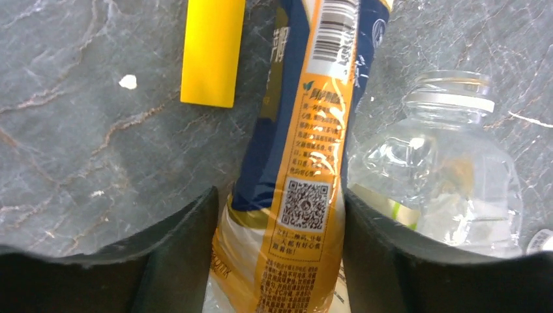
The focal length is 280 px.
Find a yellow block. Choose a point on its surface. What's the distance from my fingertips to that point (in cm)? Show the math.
Where the fingertips would meet: at (277, 192), depth ~ 14.9 cm
Yellow block: at (216, 15), depth ~ 11.9 cm
Forward = object depth - fingertip depth = 11.9 - 14.9 = -3.0 cm
Right of the fingertips ~ -2.5 cm
Down from the fingertips ~ -7.8 cm
Total distance = sqrt(forward**2 + right**2 + down**2) = sqrt((-3.0)**2 + (-2.5)**2 + (-7.8)**2) = 8.7 cm
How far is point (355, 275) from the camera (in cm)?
11.0
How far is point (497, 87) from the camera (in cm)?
21.1
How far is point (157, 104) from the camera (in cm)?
13.1
